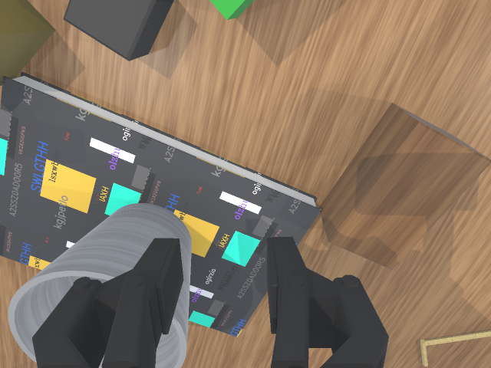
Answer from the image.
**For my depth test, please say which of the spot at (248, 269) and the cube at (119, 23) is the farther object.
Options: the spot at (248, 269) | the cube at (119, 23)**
the spot at (248, 269)

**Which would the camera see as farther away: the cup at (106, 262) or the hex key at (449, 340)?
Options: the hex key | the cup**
the hex key

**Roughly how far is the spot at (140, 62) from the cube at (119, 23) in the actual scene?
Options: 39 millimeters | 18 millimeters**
39 millimeters

